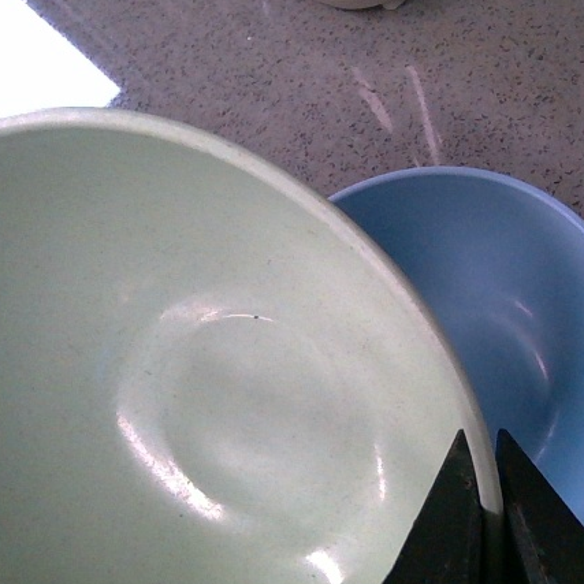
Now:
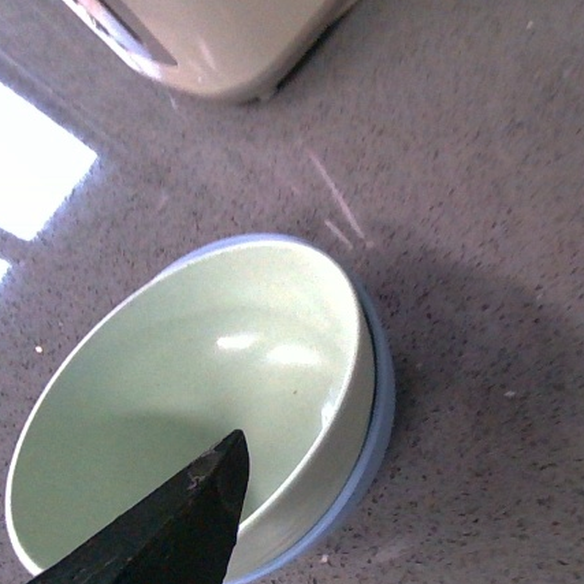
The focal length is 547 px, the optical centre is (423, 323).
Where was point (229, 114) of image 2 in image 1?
[344, 23]
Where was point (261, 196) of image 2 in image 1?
[388, 121]
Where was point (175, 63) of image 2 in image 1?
out of view
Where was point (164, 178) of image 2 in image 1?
[263, 92]
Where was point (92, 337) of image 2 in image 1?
moved
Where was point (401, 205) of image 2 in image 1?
[569, 147]
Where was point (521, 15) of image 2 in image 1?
out of view
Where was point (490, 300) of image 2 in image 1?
out of view
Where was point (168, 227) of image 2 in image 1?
[270, 149]
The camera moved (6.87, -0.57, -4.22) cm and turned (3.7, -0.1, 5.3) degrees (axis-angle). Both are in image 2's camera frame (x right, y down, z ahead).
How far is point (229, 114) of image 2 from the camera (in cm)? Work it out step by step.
Same point in image 1: (344, 23)
Lens distortion: small
Without the rotation = (344, 23) rotated by (-3.7, 0.1, -5.3) degrees = (323, 76)
Shift in x = 323 - 229 = 94 px
Pixels from centre = 323 - 423 = -100 px
Depth = (focal length · move right - pixels from centre · move ahead) / shift = (547 · 6.87 - (-100) · (-4.22)) / 94 = (3757.89 - 422) / 94 = 3335.89 / 94 = 35.5 cm
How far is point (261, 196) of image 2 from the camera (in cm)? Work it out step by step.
Same point in image 1: (388, 121)
Lens distortion: small
Without the rotation = (388, 121) rotated by (-3.7, 0.1, -5.3) degrees = (373, 164)
Shift in x = 373 - 261 = 112 px
Pixels from centre = 373 - 423 = -50 px
Depth = (focal length · move right - pixels from centre · move ahead) / shift = (547 · 6.87 - (-50) · (-4.22)) / 112 = (3757.89 - 211) / 112 = 3546.89 / 112 = 31.7 cm
